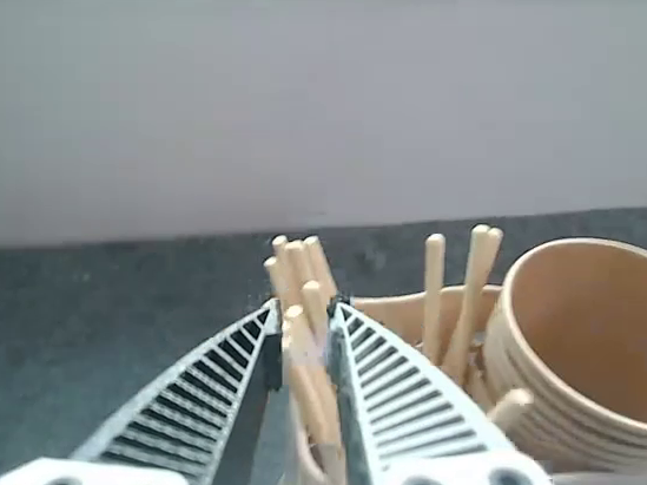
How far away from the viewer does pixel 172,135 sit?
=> about 14.9 inches
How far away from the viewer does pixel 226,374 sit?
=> about 4.1 inches
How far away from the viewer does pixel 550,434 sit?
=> about 6.8 inches
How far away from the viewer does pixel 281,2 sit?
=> about 13.0 inches
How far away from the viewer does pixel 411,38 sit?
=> about 14.3 inches
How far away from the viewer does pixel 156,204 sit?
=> about 16.3 inches
